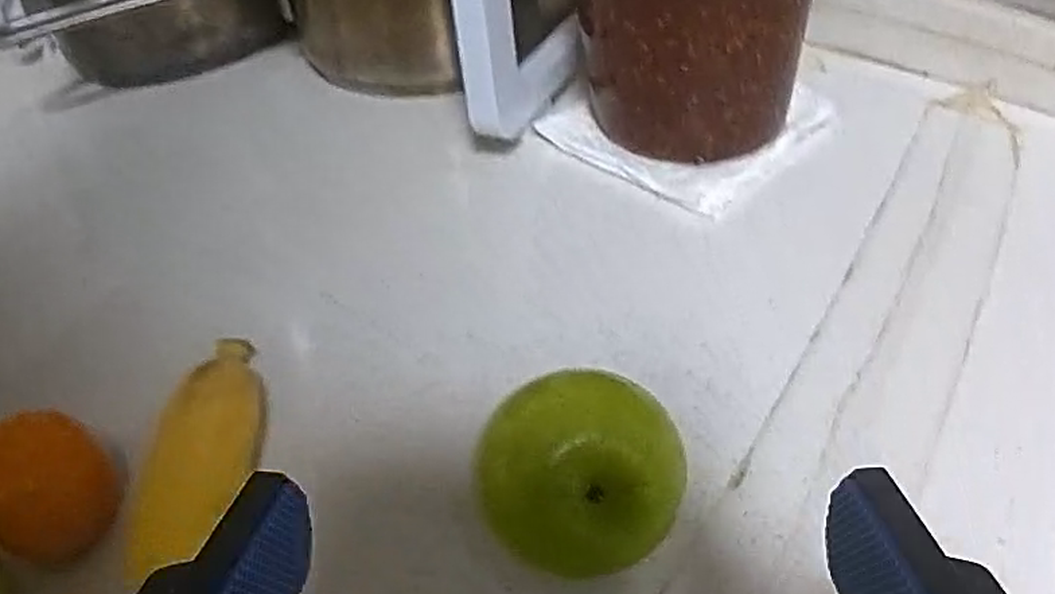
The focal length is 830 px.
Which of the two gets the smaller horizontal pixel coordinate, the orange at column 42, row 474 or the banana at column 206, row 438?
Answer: the orange
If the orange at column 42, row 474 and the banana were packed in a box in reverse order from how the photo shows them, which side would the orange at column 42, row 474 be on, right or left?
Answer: right
